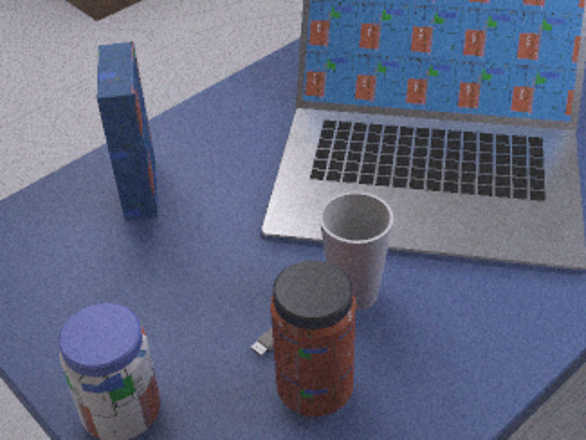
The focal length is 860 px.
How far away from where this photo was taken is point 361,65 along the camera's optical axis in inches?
42.29

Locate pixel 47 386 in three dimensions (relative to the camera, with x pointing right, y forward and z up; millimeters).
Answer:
(-233, 817, -159)

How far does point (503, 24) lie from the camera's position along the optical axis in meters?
1.038

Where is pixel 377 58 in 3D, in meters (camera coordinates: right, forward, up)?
(0.105, 1.069, 0.200)

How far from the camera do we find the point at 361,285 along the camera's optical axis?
0.840 m

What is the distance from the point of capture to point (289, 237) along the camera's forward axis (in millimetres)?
934

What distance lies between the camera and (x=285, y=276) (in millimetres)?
721

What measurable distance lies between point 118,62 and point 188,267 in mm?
230

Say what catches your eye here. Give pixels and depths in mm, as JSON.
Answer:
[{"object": "jar", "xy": [314, 338], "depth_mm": 700}, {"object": "box", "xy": [127, 130], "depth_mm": 888}, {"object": "cup", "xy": [357, 255], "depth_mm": 803}]

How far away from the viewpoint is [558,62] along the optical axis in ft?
3.399

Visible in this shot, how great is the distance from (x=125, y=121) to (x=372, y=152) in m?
0.306

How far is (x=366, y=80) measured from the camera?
1.076 metres

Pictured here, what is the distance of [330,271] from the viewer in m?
0.724
